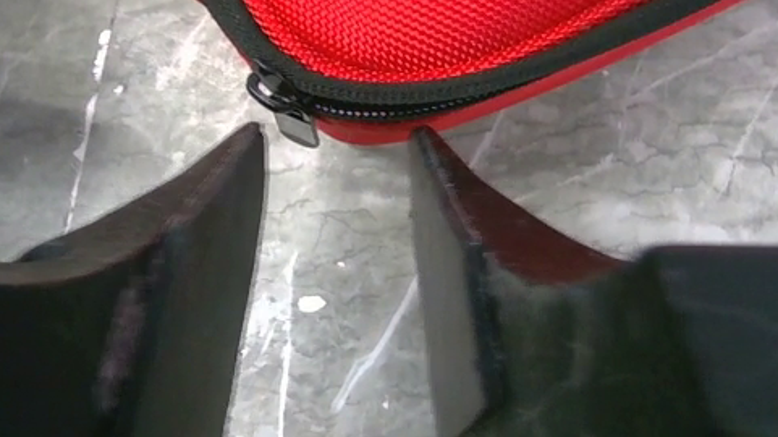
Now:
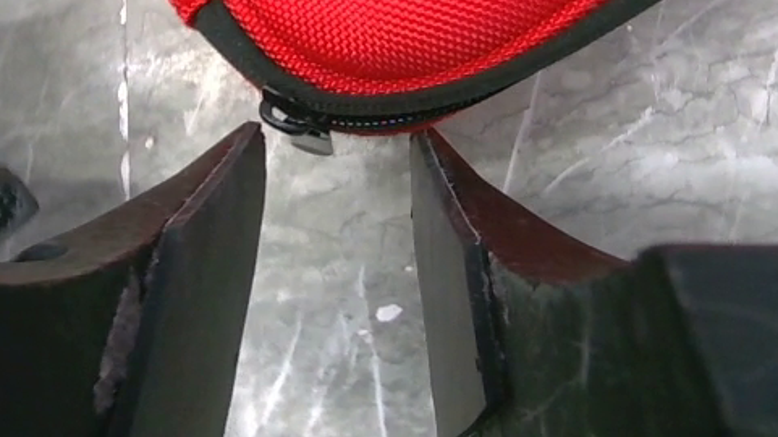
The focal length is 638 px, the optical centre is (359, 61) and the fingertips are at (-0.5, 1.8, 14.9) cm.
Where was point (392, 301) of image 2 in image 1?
[317, 293]
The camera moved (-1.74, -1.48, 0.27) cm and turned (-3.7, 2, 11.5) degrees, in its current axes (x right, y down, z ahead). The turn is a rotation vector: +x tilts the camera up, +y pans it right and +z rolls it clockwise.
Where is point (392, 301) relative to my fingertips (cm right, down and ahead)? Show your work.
Match in image 1: (317, 293)
Lens distortion: small
Corrected for the turn = (317, 293) rotated by (3.7, -2, -11.5) degrees = (338, 254)
Shift in x = 338 − 392 = -54 px
Pixels from centre = 338 − 359 = -21 px
Depth = (focal length × move right − pixels from centre × move ahead) / shift = (638 × (-1.74) − (-21) × 0.27) / (-54) = (-1110.12 − (-5.67)) / (-54) = -1104.45 / (-54) = 20.5 cm
Right of the camera = (x − centre x) × depth / focal length = (392 − 359) × 20.5 / 638 = 1.1 cm
Down from the camera = (y − centre y) × depth / focal length = (301 − 61) × 20.5 / 638 = 7.7 cm
Offset = (right, down, depth) − fingertips = (1.1, 7.7, 20.5) − (-0.5, 1.8, 14.9) = (1.6, 5.9, 5.6) cm
Would closing now pinch that exact spot? no
